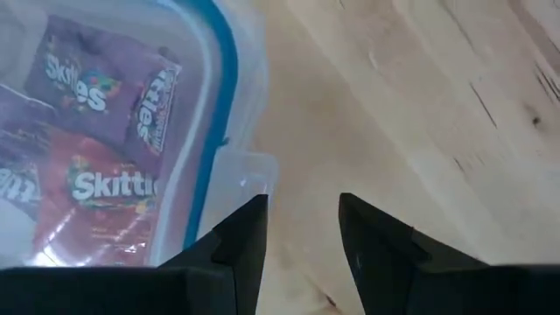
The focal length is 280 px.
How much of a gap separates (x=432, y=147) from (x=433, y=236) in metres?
0.053

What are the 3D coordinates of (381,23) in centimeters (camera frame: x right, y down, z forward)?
(5.6, -7.3, 15.3)

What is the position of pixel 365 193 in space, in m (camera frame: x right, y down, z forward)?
(0.052, 0.020, 0.167)

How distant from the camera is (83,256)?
17.8 centimetres

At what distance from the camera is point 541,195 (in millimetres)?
157

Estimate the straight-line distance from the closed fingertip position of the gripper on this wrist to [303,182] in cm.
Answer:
6.0

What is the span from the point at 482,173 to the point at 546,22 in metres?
0.083

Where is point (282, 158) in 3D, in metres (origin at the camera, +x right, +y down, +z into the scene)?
(0.003, 0.000, 0.169)

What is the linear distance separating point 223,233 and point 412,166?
0.128 metres

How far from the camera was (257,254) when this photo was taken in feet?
0.271

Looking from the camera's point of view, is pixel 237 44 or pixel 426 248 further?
pixel 237 44

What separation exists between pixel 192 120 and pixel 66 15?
93 mm

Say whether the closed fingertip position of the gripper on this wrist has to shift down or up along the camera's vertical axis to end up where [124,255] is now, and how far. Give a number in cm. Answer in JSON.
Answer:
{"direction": "down", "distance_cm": 4.2}

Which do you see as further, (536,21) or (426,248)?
(536,21)

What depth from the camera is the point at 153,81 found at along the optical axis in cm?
15.7

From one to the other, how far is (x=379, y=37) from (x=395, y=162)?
70 mm

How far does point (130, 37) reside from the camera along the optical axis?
6.11 inches

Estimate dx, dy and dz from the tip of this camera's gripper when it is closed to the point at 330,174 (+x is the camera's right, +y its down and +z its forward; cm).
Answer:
(2.0, -0.9, 5.8)

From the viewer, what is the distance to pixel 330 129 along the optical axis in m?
0.164

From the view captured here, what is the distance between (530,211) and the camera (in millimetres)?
159

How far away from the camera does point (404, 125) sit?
159mm

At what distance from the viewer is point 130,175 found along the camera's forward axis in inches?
6.58

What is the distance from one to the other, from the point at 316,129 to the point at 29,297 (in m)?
0.144

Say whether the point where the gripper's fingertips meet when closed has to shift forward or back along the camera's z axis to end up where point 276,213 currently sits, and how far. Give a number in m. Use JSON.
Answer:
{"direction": "forward", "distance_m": 0.064}
